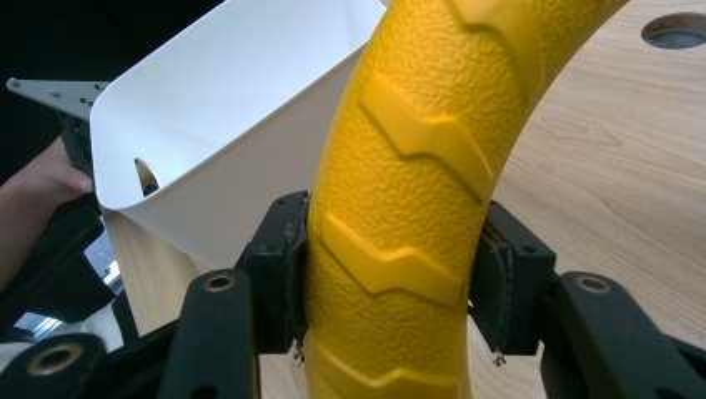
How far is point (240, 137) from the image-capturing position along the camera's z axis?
0.184 metres

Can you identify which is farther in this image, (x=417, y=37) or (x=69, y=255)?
(x=69, y=255)

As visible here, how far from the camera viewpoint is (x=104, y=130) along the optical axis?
0.276 metres

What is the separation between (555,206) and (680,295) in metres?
0.084

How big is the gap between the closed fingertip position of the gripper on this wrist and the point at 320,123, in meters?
0.100

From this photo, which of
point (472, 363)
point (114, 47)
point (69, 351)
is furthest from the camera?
point (114, 47)

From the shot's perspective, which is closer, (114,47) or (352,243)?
(352,243)

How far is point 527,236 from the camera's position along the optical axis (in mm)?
76

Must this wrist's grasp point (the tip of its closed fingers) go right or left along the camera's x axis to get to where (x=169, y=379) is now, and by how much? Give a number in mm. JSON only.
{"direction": "left", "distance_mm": 34}

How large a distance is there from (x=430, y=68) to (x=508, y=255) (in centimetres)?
3.9

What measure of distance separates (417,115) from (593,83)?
1.064ft

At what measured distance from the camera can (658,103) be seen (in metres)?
0.275

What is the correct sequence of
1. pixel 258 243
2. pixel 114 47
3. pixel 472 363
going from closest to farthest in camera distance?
pixel 258 243, pixel 472 363, pixel 114 47

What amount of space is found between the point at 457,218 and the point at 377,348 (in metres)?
0.030

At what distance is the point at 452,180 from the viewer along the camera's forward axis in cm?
6.6

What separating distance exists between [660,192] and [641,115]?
0.234ft

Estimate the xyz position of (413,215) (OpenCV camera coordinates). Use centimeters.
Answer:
(1.1, 0.3, 6.7)

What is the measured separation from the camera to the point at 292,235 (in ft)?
0.257

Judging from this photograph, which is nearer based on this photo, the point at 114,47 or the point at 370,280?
the point at 370,280

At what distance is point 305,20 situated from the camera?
361mm

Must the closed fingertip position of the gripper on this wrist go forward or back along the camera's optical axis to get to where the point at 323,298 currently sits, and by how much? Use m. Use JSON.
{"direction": "back", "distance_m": 0.036}

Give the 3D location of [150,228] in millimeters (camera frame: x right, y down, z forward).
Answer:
(-114, 17, 204)

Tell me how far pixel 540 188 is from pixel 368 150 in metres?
0.246

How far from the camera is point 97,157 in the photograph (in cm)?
23.7

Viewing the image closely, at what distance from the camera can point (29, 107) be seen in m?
1.006

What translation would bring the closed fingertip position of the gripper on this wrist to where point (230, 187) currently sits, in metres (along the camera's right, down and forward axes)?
(-0.077, -0.013, 0.091)

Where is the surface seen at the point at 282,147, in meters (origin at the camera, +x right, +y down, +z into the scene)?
(-0.038, -0.028, 0.198)
